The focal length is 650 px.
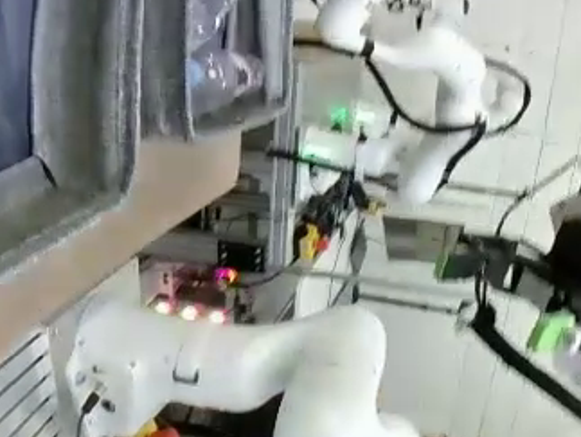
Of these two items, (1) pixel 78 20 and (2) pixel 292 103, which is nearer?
(1) pixel 78 20

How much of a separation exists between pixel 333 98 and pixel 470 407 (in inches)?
83.47

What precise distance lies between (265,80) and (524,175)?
2.789 m

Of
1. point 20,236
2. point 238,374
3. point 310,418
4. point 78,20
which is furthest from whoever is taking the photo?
point 238,374

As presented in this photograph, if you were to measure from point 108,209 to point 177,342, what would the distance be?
1.263 feet

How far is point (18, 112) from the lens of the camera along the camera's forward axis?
1.478ft

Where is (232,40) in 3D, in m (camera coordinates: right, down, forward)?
(-0.076, -0.222, 0.800)

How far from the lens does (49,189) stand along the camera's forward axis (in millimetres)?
491

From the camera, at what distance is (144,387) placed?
80.9cm

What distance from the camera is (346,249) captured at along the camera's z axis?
239.0cm

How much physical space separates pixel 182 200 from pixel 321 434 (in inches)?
12.59

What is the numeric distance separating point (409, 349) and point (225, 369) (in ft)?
9.359

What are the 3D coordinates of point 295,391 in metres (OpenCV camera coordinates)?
(0.004, 0.202, 0.751)

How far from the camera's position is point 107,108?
18.88 inches

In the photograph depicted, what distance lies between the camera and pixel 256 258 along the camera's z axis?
1.975 meters

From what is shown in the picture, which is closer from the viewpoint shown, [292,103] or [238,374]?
[238,374]

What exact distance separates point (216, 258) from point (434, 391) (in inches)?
80.22

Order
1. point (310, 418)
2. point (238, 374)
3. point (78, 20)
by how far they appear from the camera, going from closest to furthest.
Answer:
1. point (78, 20)
2. point (310, 418)
3. point (238, 374)

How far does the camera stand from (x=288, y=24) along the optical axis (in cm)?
79.9

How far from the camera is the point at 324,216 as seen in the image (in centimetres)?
201.0

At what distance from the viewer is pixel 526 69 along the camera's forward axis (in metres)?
3.199

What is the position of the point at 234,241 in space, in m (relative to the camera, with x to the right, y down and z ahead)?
(-0.170, 0.069, 1.990)

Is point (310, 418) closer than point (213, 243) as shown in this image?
Yes
